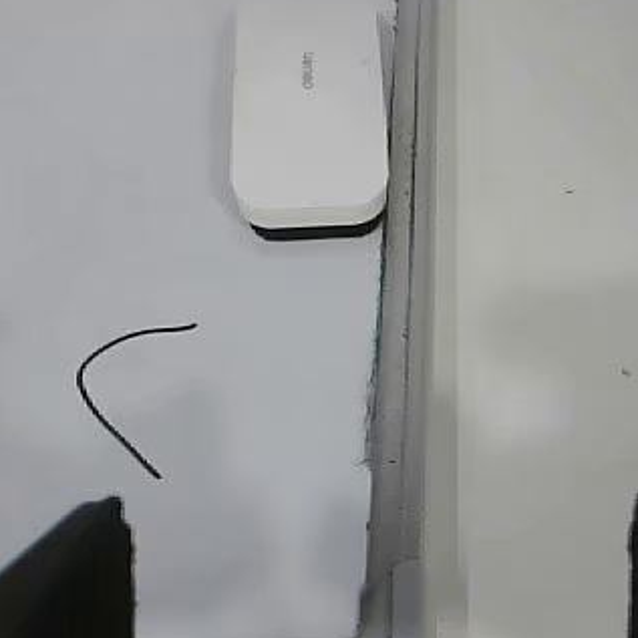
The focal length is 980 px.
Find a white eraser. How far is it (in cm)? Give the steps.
Position in the image: (308, 127)
Endpoints: (234, 117), (385, 117)
Size in pixels = 385 − 234 = 151 px
True size ≈ 6.0 cm
Distance = focal length × true size ÷ size in pixels = 980 × 6.0 ÷ 151 = 38.9 cm
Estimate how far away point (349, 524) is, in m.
0.326
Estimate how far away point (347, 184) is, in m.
0.376
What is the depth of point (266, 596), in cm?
31.1
